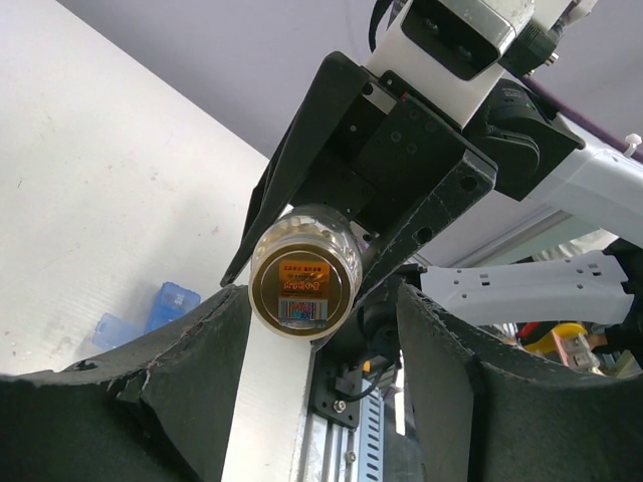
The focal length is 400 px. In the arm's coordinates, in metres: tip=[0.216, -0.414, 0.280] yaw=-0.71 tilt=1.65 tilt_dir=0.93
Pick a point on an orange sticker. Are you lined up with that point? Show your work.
Orange sticker: pixel (304, 286)
Where the gripper would land if it went straight down: (322, 292)
Offset right in the picture ≈ -0.009 m
Offset up in the picture ≈ -0.001 m
Picture right, in the arm's axes = (cos(yaw), sin(yaw)) = (cos(-0.71), sin(-0.71)) = (0.758, -0.652)
Picture up, in the arm's axes = (-sin(yaw), cos(yaw)) = (0.652, 0.758)
Move = offset right * picture right + offset up * picture up = -0.009 * (0.758, -0.652) + (-0.001) * (0.652, 0.758) = (-0.007, 0.005) m
New position = tip + move = (0.216, -0.414) + (-0.007, 0.005) = (0.209, -0.409) m
Distance to move = sqrt((-0.007)^2 + 0.005^2) = 0.009 m
Lined up (within 0.02 m)? 0.009 < 0.02, so yes
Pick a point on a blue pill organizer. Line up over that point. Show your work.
Blue pill organizer: pixel (166, 306)
Where the gripper would land if it went straight down: (322, 292)
Offset right in the picture ≈ -0.007 m
Offset up in the picture ≈ 0.125 m, ignoring height (the point only appears below the landing spot because of the viewpoint)
Picture right, in the arm's axes = (cos(yaw), sin(yaw)) = (cos(-0.71), sin(-0.71)) = (0.758, -0.652)
Picture up, in the arm's axes = (-sin(yaw), cos(yaw)) = (0.652, 0.758)
Move = offset right * picture right + offset up * picture up = -0.007 * (0.758, -0.652) + 0.125 * (0.652, 0.758) = (0.076, 0.099) m
New position = tip + move = (0.216, -0.414) + (0.076, 0.099) = (0.292, -0.315) m
Distance to move = sqrt(0.076^2 + 0.099^2) = 0.125 m
Lined up before moving (within 0.02 m)? 0.125 >= 0.02, so no
